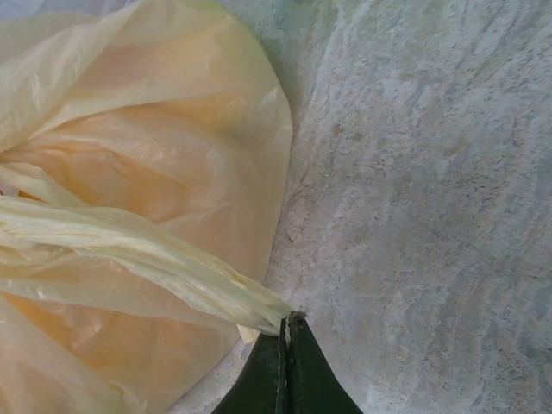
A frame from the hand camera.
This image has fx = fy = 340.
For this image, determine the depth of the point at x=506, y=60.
Approximately 5.6 inches.
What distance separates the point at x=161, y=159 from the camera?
Close to 6.5 inches.
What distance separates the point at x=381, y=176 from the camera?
6.4 inches from the camera.
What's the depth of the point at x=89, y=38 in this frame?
Estimated at 6.5 inches.
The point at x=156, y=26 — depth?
Approximately 7.0 inches.
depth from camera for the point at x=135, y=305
About 5.8 inches from the camera.
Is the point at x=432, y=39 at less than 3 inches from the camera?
no
